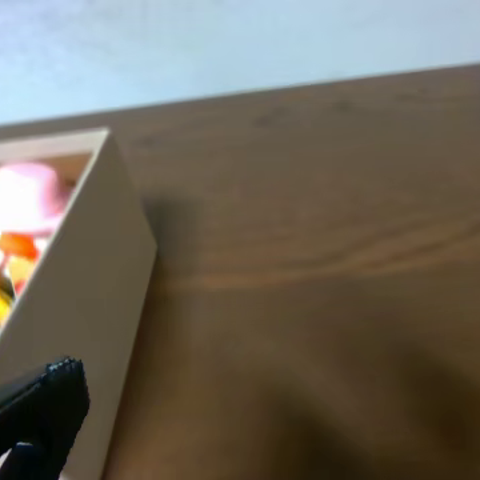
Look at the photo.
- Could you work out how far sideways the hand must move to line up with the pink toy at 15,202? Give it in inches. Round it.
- Roughly 6 inches left for the pink toy at 15,202.
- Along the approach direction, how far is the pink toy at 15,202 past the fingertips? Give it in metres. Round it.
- Roughly 0.15 metres.
